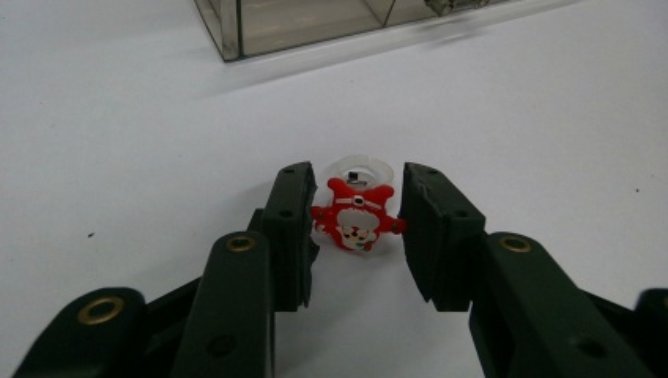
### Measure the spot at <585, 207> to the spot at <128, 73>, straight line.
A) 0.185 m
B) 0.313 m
A) 0.185 m

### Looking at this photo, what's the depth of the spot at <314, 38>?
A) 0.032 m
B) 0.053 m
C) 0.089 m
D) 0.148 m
D) 0.148 m

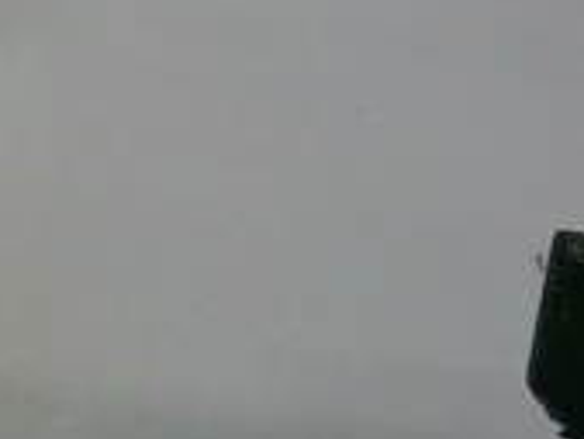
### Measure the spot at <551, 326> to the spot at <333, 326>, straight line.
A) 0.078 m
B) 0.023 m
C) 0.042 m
A) 0.078 m

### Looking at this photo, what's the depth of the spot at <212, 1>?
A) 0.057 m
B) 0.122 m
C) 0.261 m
C) 0.261 m

